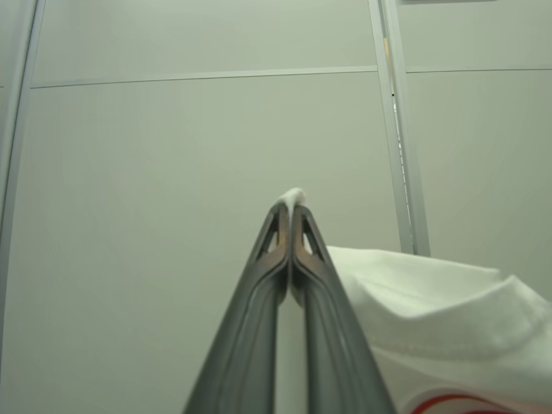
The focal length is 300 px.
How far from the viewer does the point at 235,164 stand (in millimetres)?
649

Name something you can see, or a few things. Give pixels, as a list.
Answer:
- white cloth [442,320]

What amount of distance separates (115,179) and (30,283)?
0.870 ft

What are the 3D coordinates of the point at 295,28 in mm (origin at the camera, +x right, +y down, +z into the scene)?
(44, -401, 677)

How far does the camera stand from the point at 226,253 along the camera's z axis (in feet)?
2.08

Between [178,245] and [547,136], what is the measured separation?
0.86 meters

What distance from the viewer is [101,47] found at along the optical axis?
658mm

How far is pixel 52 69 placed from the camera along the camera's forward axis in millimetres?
650

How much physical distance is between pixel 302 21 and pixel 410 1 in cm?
25.7

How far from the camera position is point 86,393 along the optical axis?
589 mm

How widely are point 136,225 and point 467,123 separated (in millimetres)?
752

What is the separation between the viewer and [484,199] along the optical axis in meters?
0.67

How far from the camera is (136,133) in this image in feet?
2.12

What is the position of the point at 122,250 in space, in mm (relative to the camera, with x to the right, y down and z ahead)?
(-312, 90, 624)

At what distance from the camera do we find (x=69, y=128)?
25.02 inches
